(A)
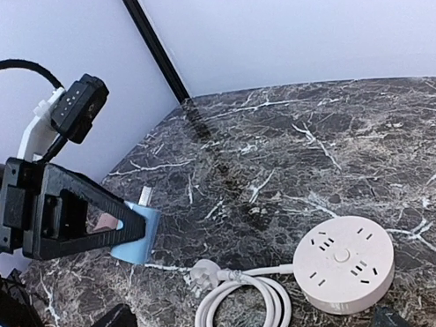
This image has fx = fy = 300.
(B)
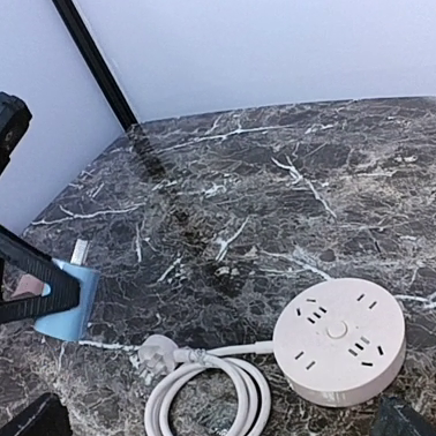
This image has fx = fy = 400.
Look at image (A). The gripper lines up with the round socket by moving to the right.
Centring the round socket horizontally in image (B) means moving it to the left.
